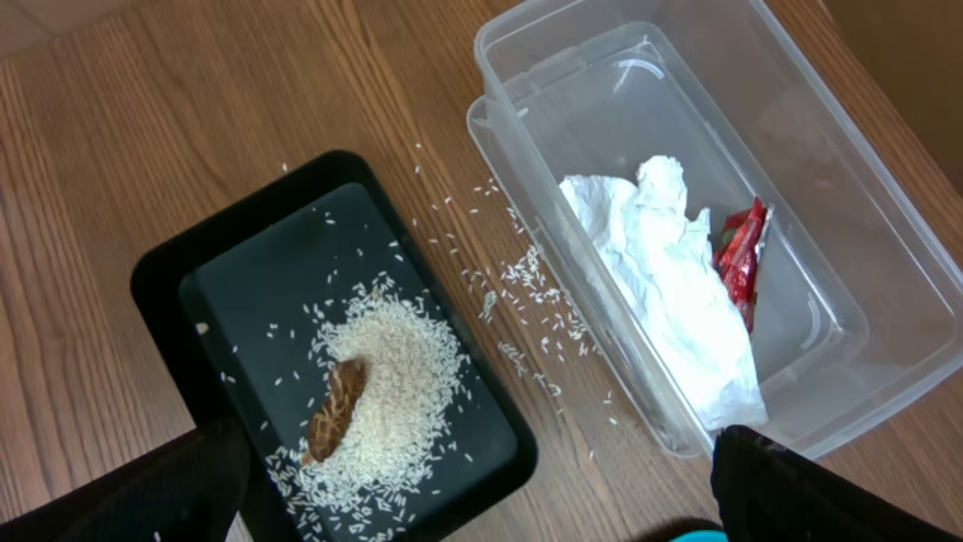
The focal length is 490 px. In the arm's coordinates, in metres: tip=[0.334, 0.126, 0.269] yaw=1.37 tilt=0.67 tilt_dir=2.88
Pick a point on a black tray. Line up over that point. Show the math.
Black tray: pixel (232, 276)
Spot straight below the gripper: (463, 395)
Offset right in the picture ≈ -0.181 m
Offset up in the picture ≈ 0.087 m
Picture right, in the arm's axes = (cos(yaw), sin(yaw)) = (cos(1.37), sin(1.37)) = (0.199, 0.980)
Picture up, in the arm's axes = (-sin(yaw), cos(yaw)) = (-0.980, 0.199)
Move = offset right × picture right + offset up × picture up = -0.181 × (0.199, 0.980) + 0.087 × (-0.980, 0.199) = (-0.121, -0.160) m
Target = tip + move = (0.334, 0.126) + (-0.121, -0.160) = (0.213, -0.034) m
Distance to move = √((-0.121)² + (-0.160)²) = 0.201 m
Lined up already (within 0.02 m)? 0.201 ≥ 0.02, so no
